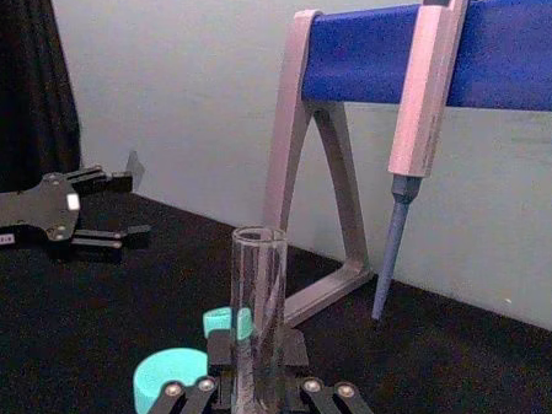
<question>Is the point at (466, 412) or the point at (405, 343) the nearer one?
[A] the point at (405, 343)
[B] the point at (466, 412)</question>
<answer>B</answer>
<question>Is the point at (263, 251) or the point at (188, 127) the nearer one?
[A] the point at (263, 251)
[B] the point at (188, 127)</question>
<answer>A</answer>
<question>Is the point at (236, 383) or the point at (418, 170) the nearer one?
[A] the point at (418, 170)
[B] the point at (236, 383)</question>
<answer>B</answer>
<question>So how far away from us is the point at (537, 168) in this picture?
[A] 3.5 inches
[B] 16.2 inches
[C] 9.7 inches
[D] 5.8 inches</question>
<answer>B</answer>
